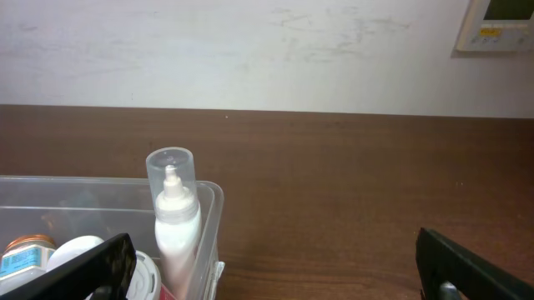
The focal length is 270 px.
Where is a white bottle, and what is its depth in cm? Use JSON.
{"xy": [178, 224], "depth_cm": 18.5}
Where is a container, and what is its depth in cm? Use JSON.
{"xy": [69, 207], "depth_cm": 25.1}
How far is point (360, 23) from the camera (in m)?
0.529
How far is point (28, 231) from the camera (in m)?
0.272
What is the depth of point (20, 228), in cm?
27.1
